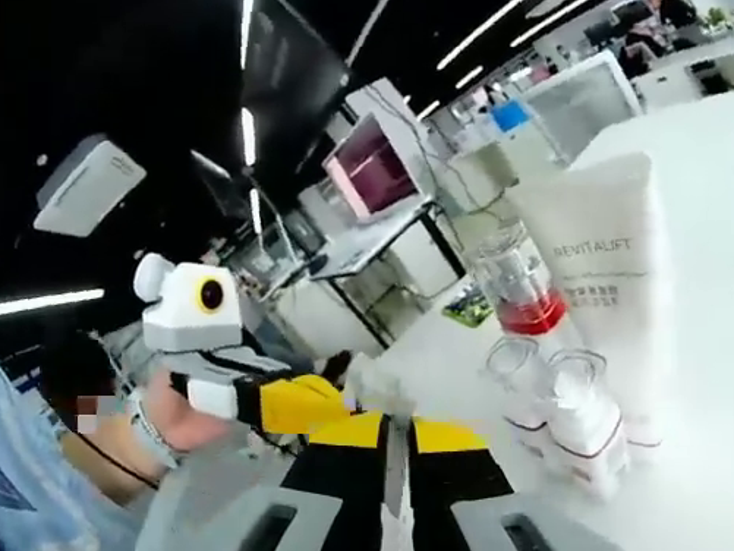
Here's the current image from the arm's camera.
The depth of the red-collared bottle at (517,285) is 13.8 centimeters.
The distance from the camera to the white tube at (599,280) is 8.8 centimeters.
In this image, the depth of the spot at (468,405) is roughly 27.9 centimeters.
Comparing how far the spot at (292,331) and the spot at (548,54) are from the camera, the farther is the spot at (548,54).
